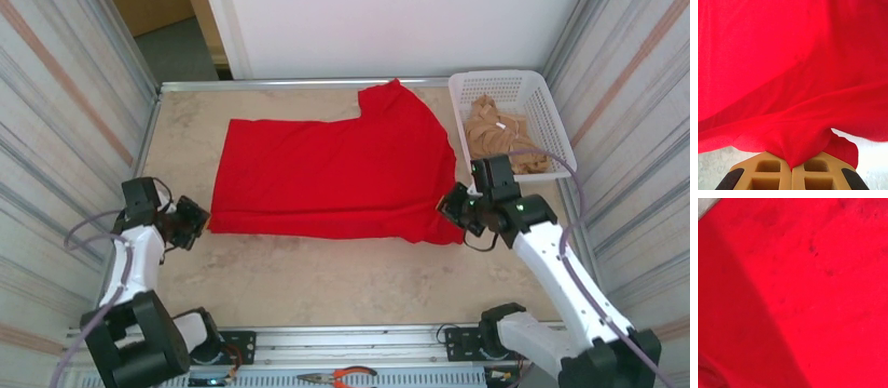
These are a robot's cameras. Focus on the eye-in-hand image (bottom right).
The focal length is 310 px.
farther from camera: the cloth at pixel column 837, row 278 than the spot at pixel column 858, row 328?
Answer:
no
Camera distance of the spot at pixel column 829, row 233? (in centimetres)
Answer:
21.8 cm or so.
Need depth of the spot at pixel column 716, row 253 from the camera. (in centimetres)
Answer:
About 15.9 cm.
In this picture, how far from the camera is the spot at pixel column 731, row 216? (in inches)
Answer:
Estimated at 6.4 in.
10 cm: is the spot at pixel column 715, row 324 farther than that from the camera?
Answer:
yes
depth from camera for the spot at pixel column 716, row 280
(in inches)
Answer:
About 6.4 in.
